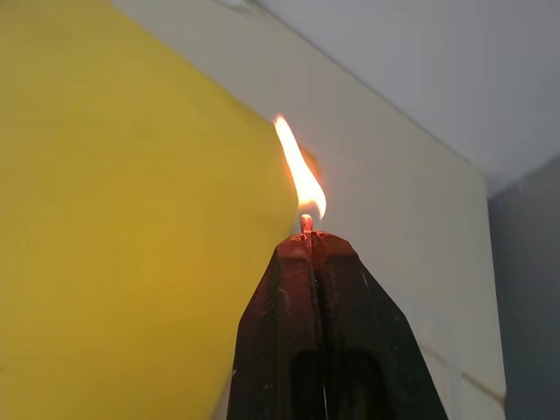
How far back from the lens is point (395, 121), in mm? Number only. -> 600
How far back from the lens is point (293, 45), in mm? Number only. -> 562
How far back from the lens is point (244, 320), in mm? Number only. -> 65
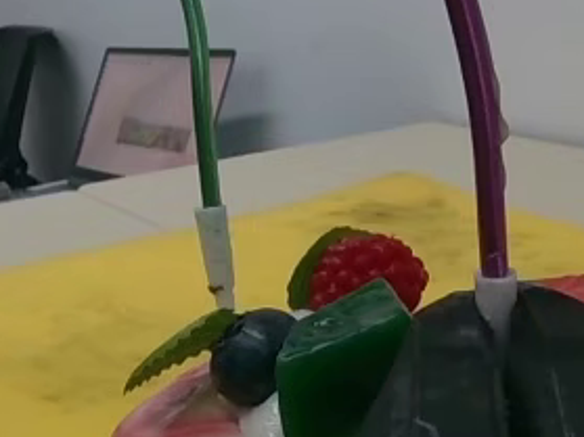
How far back from the lens is the red candle seen at (465, 21), in mm? Number only. -> 85
How far back from the lens is point (497, 260), in mm? Number only. -> 91
How far back from the lens is point (423, 341), in mm? Number only. -> 81
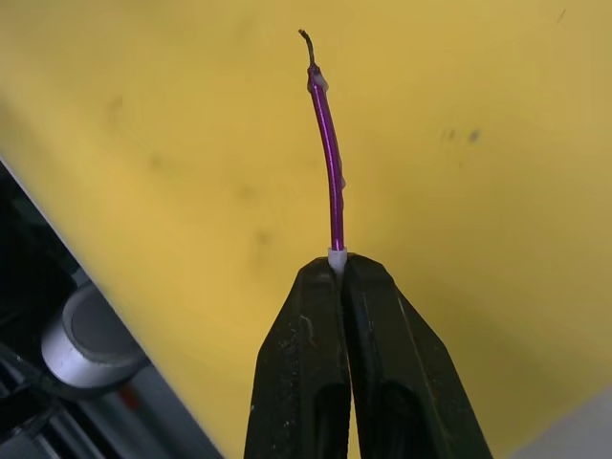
How far back from the lens is the red candle seen at (331, 159), in mm? Number only. -> 91
How far back from the lens is point (258, 24), in mm? Number only. -> 159
How far back from the lens is point (129, 295), in mm? Number only. -> 174
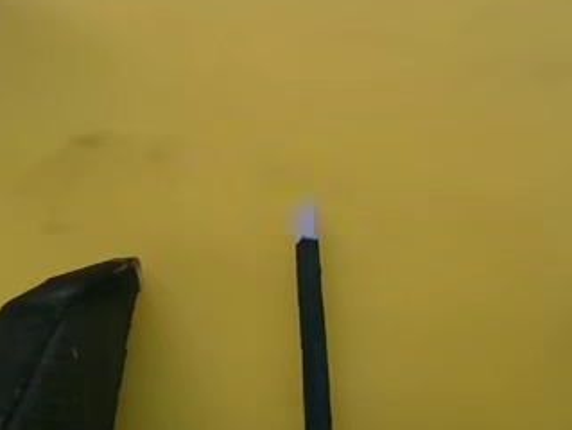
How far back from the lens is point (268, 212), in mm? Number only. -> 122
How far back from the lens is point (165, 405), in mm? Number only. -> 98
How far back from the lens is point (225, 278), in mm? Number only. -> 112
